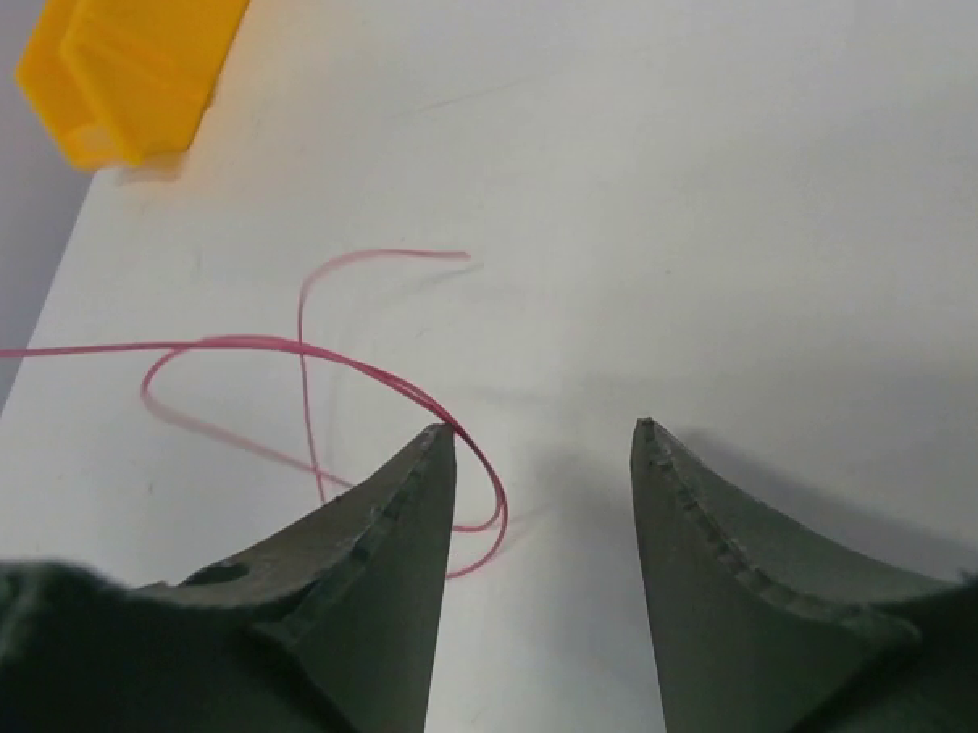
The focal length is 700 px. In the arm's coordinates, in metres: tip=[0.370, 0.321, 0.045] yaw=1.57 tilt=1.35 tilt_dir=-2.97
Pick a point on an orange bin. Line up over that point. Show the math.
Orange bin: pixel (133, 37)
Spot straight below the gripper: (621, 462)
Gap right in the picture: about -0.273 m
Gap up in the picture: about 0.278 m
Picture right, in the arm's axes = (cos(yaw), sin(yaw)) = (cos(1.57), sin(1.57)) = (0.001, 1.000)
Picture up, in the arm's axes = (-sin(yaw), cos(yaw)) = (-1.000, 0.001)
Move = gap right * picture right + gap up * picture up = -0.273 * (0.001, 1.000) + 0.278 * (-1.000, 0.001) = (-0.278, -0.273) m
New position = tip + move = (0.370, 0.321) + (-0.278, -0.273) = (0.092, 0.048) m
Length of the move = sqrt((-0.278)^2 + (-0.273)^2) = 0.390 m
Already lined up (within 0.02 m)? 0.390 >= 0.02, so no
